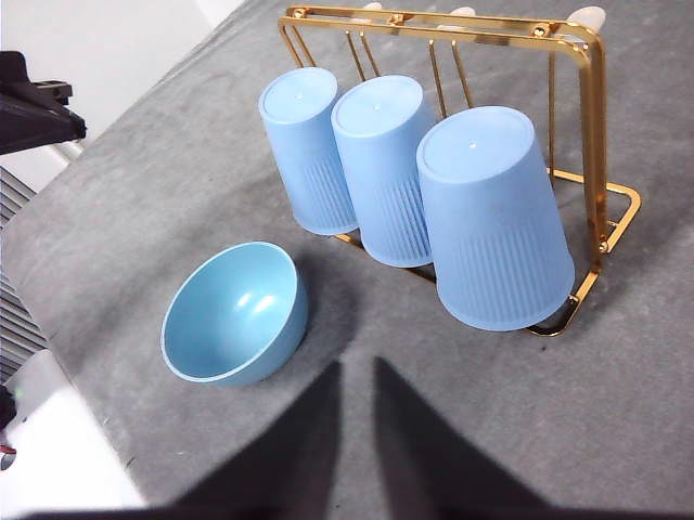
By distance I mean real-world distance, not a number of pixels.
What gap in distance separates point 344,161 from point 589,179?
13.9 centimetres

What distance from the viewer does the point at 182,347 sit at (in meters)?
0.384

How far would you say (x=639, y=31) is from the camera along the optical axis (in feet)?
1.426

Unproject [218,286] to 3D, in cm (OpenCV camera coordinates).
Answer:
(-11.7, 2.4, 41.7)

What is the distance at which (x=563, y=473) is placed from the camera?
0.886 ft

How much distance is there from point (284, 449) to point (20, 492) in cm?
47.9

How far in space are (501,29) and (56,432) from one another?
488 mm

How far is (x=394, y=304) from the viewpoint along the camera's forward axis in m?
0.380

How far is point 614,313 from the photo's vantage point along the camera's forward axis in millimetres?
307

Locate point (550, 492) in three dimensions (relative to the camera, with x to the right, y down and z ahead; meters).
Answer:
(0.106, 0.128, 0.268)

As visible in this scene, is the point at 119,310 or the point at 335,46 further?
the point at 335,46

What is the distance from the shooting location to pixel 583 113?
0.234 meters

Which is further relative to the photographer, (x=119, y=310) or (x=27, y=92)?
(x=119, y=310)

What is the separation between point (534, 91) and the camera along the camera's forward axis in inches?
17.63

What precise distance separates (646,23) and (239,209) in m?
0.429

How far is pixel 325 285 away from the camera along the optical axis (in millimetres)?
421

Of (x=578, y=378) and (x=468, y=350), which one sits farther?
(x=468, y=350)

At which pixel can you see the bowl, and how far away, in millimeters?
(233, 314), 422 millimeters
